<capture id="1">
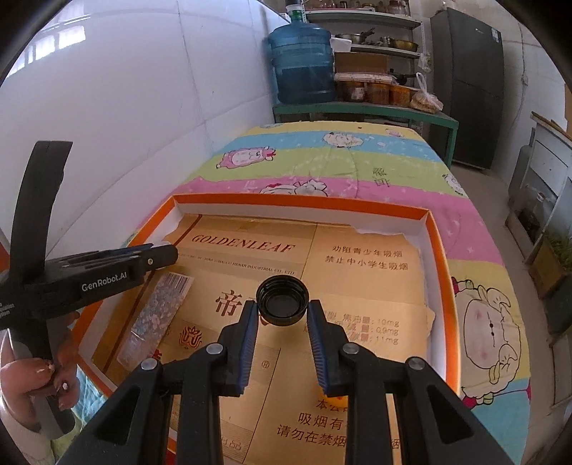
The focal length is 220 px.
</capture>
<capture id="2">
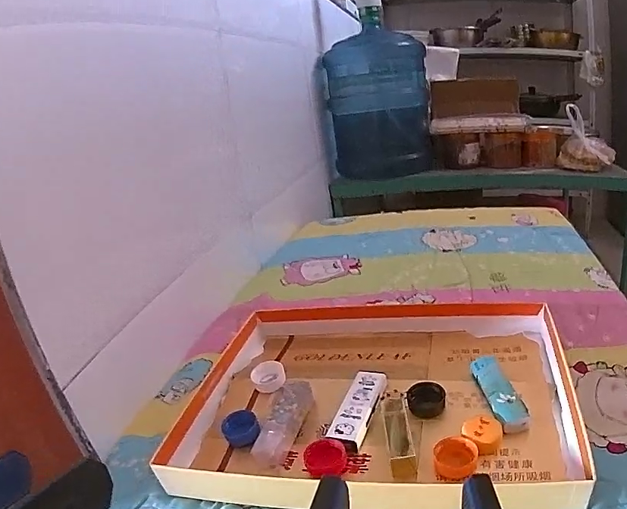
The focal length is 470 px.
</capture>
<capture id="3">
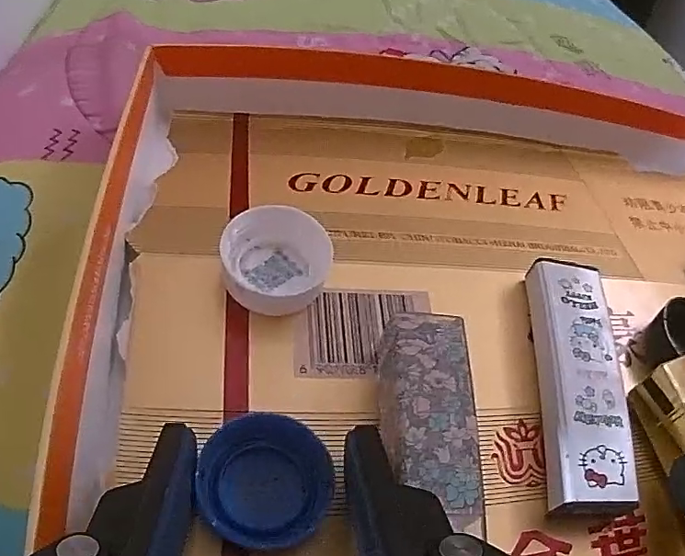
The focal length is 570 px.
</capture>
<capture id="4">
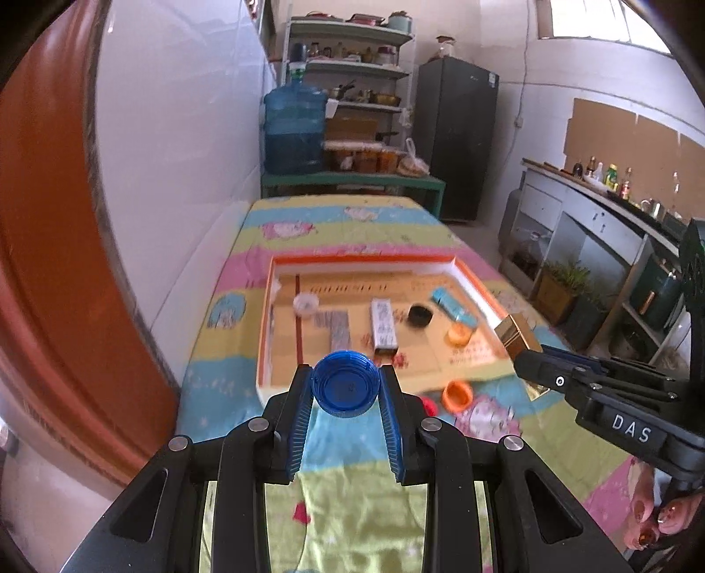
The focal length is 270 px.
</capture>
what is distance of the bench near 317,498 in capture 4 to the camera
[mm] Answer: About 167 millimeters.
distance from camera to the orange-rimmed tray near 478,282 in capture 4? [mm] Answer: About 374 millimeters.
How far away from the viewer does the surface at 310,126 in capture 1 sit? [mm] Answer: About 512 millimeters.
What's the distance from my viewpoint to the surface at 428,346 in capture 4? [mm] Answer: About 304 millimeters.
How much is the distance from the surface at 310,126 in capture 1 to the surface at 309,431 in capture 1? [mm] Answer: About 603 millimeters.
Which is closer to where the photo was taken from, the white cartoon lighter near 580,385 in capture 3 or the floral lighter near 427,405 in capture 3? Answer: The floral lighter.
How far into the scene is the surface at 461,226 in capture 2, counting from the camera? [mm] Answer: About 768 millimeters.
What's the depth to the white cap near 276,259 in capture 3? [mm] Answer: About 156 millimeters.
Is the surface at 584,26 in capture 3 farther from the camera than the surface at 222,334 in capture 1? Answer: Yes.
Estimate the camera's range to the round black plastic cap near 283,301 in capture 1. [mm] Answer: About 127 millimeters.
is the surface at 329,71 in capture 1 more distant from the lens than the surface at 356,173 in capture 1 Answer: Yes.
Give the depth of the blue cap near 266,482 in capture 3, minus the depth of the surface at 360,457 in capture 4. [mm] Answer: -82 millimeters.
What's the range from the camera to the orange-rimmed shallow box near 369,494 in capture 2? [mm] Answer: About 247 millimeters.
